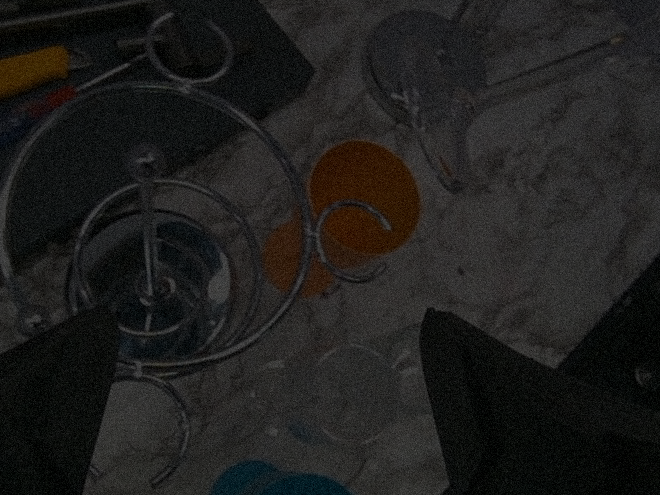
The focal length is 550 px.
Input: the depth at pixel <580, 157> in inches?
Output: about 26.9 inches
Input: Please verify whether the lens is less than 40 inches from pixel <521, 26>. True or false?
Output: true
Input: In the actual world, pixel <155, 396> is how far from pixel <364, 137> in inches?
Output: about 13.1 inches
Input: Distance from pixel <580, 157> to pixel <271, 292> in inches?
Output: about 16.5 inches
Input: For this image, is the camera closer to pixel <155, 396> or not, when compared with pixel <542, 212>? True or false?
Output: true
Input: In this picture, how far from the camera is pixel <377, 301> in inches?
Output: about 21.5 inches
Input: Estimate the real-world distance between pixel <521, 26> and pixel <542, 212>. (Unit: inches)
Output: about 9.9 inches
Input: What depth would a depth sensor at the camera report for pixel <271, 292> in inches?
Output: about 20.3 inches
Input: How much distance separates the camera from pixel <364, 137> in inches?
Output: about 23.4 inches
